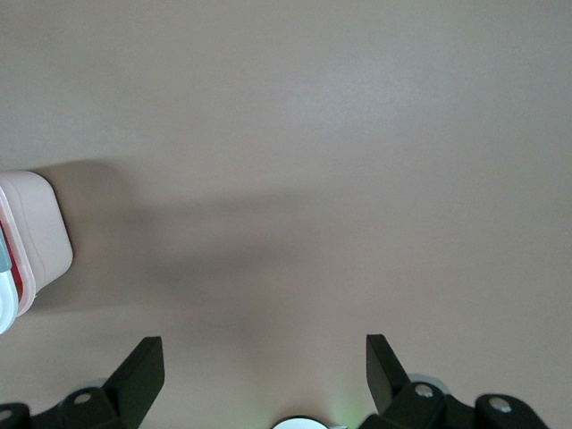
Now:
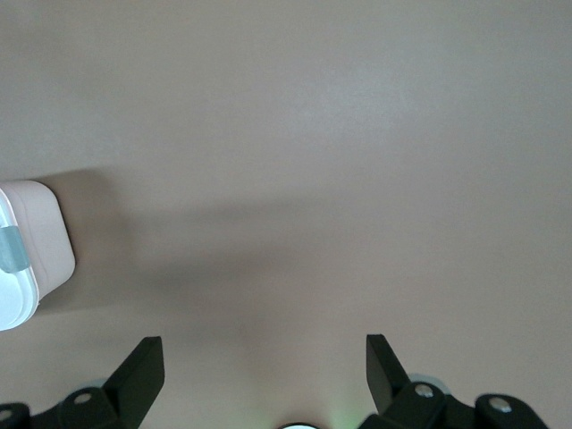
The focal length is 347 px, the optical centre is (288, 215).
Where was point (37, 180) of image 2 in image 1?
[33, 170]
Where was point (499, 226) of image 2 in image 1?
[504, 218]
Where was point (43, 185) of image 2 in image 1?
[39, 176]
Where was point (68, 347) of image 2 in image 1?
[67, 341]
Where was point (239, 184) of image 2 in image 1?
[240, 175]
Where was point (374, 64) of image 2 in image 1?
[377, 52]
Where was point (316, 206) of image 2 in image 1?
[318, 198]
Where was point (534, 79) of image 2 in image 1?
[542, 67]
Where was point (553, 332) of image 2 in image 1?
[557, 324]
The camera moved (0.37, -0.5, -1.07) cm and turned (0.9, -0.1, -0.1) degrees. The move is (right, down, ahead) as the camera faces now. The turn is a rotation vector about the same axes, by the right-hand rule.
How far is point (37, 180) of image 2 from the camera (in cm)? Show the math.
Same point in image 1: (33, 170)
Lens distortion: small
Without the rotation = (33, 170) rotated by (-0.9, 0.1, 0.1) degrees = (34, 175)
Disparity in y = 175 - 180 = -5 px, too small to triangulate
Estimated depth ~ 62.6 cm
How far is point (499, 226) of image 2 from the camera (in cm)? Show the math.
Same point in image 1: (504, 218)
Lens distortion: small
Without the rotation = (504, 218) rotated by (-0.9, 0.1, 0.1) degrees = (505, 224)
Disparity in x = 505 - 499 = 6 px, too small to triangulate
Estimated depth ~ 59.5 cm
